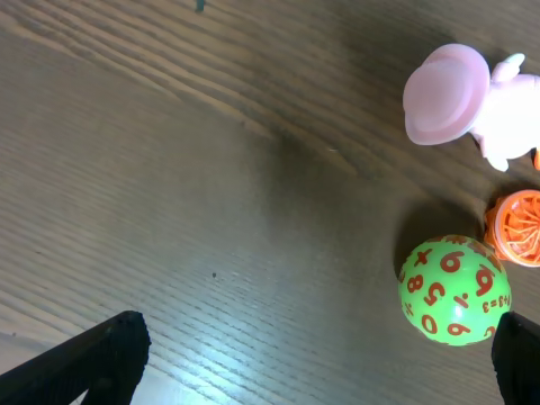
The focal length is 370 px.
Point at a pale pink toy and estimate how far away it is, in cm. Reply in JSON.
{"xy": [505, 106], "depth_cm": 23.6}
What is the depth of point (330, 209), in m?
0.26
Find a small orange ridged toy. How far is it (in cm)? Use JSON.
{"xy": [528, 219], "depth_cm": 24.4}
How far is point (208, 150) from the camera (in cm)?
25.7
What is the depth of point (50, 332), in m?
0.24
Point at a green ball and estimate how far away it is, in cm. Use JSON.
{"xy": [455, 291], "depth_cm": 19.8}
